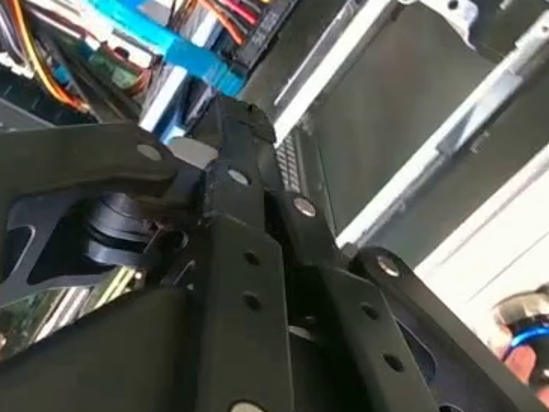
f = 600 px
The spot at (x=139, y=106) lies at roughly 28.9 cm from the camera.
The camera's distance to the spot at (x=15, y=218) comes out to 8.6 cm.
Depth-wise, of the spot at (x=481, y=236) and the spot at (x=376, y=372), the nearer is the spot at (x=376, y=372).
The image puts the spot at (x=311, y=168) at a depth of 33.0 cm.
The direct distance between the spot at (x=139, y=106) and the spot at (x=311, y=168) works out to 10.0 cm.
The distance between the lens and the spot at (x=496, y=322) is 47.8 cm.
